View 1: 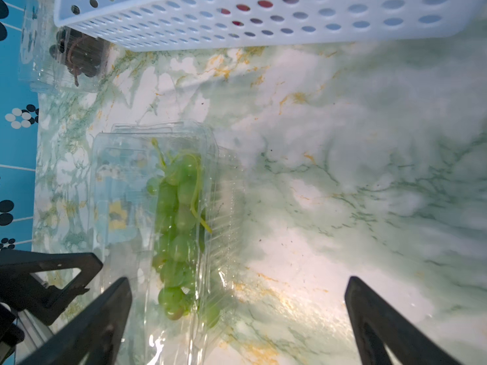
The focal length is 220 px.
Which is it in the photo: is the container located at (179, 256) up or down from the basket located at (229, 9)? down
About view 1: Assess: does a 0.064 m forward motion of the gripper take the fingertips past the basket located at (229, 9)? no
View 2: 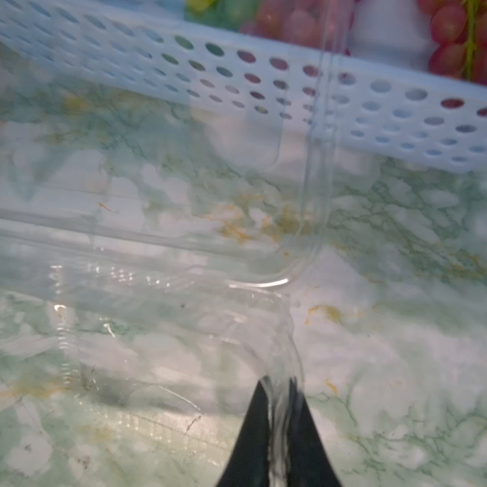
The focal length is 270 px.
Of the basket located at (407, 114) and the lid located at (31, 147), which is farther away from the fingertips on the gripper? lid
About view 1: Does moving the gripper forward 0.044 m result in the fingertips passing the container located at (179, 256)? no
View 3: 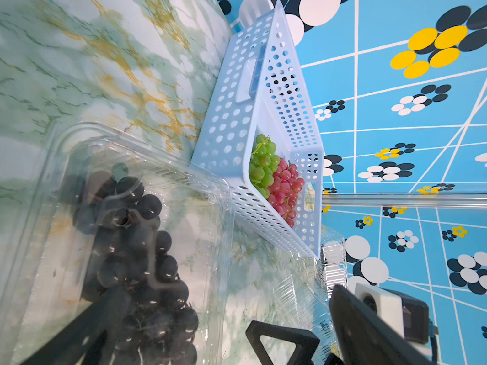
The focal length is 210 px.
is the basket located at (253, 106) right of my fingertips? yes
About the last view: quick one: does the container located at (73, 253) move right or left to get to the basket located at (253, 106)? right
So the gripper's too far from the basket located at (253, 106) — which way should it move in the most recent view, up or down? up
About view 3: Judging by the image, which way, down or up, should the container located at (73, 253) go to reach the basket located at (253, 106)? up
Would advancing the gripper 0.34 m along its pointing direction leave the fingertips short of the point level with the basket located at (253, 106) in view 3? no
